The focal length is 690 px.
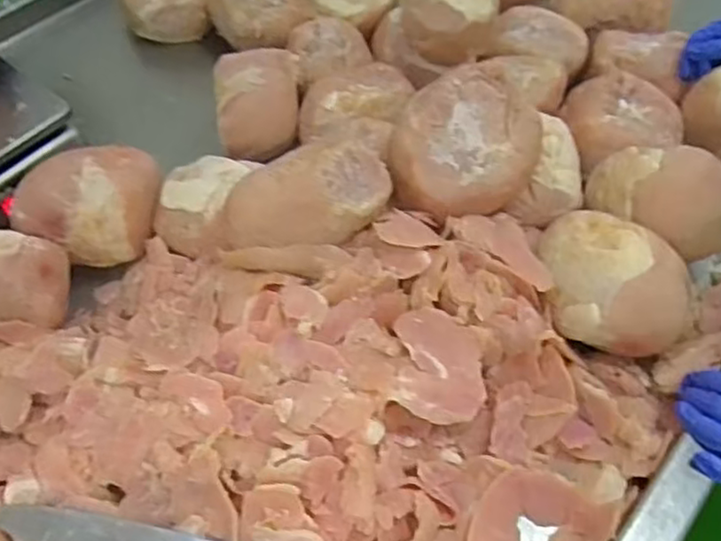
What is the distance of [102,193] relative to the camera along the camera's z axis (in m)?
0.684

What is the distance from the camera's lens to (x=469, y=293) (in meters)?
0.610

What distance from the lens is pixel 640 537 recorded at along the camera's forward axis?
20.10 inches

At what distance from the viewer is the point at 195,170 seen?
710 millimetres

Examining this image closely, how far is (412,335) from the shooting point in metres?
0.602

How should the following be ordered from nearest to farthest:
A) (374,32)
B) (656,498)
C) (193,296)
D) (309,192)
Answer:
1. (656,498)
2. (309,192)
3. (193,296)
4. (374,32)

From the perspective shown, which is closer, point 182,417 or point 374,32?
point 182,417

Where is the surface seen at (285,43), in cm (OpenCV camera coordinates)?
(-9.7, -29.1, 88.3)

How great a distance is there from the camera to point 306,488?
0.518 metres

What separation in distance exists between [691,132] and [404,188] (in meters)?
0.344

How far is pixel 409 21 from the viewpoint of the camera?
78.8cm

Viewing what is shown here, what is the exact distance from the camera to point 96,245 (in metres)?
0.693

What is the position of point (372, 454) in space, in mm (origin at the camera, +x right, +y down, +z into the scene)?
(10, 144, 539)

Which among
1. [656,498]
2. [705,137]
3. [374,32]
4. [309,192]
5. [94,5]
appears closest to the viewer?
[656,498]

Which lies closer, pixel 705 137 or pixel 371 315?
pixel 371 315

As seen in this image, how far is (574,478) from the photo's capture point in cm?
57.5

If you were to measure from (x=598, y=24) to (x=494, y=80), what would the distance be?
12.81 inches

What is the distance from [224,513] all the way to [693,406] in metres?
0.380

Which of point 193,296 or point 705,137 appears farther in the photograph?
point 705,137

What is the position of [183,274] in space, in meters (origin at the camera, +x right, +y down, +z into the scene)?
(-0.180, 0.004, 0.699)

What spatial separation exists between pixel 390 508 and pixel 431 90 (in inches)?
14.83

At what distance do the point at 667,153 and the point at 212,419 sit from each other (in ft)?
1.566

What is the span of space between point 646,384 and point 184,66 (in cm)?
75.4
